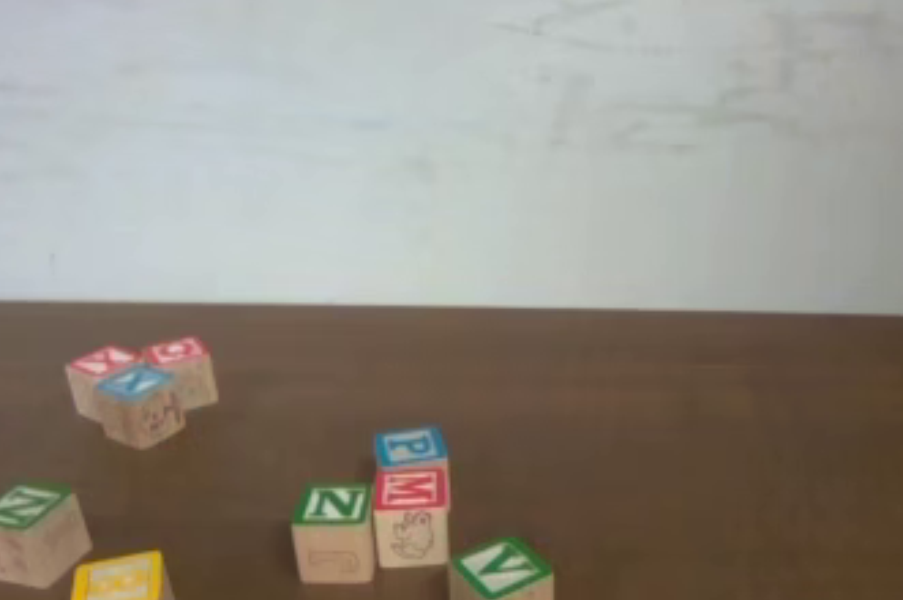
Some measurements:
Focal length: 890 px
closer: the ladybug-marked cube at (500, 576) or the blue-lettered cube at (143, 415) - The ladybug-marked cube.
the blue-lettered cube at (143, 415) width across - 1.6 inches.
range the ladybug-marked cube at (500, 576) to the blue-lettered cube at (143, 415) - 9.3 inches.
